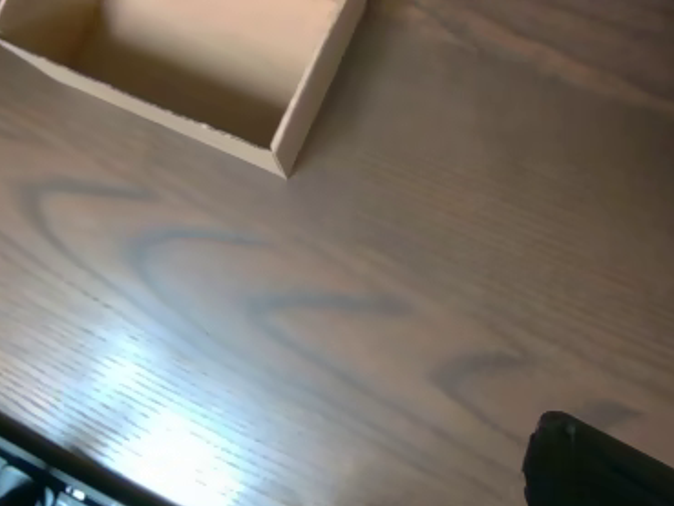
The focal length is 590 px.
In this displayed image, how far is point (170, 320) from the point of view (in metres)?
0.420

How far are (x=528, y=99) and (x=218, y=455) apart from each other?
32.8 centimetres

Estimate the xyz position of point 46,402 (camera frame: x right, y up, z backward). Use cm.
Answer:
(-21.8, -11.4, -41.9)

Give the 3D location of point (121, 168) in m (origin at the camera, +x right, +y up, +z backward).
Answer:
(-0.160, 0.063, -0.421)

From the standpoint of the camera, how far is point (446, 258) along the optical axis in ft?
1.389

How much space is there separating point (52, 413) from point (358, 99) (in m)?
0.323

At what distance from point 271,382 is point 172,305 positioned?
0.295 ft

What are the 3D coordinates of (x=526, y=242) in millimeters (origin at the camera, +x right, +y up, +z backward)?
(125, 8, -425)

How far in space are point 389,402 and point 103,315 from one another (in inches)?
8.48

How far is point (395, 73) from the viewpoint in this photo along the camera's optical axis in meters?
0.424

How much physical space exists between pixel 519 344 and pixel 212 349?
209mm

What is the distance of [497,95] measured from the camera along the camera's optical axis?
1.396ft

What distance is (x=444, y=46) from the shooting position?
42.5 centimetres

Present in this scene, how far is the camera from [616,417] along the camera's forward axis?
16.69 inches

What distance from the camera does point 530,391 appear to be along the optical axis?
0.424 m

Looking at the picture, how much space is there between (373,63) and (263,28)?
0.083 meters

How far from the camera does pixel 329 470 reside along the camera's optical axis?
16.57 inches

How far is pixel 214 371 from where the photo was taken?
16.56 inches
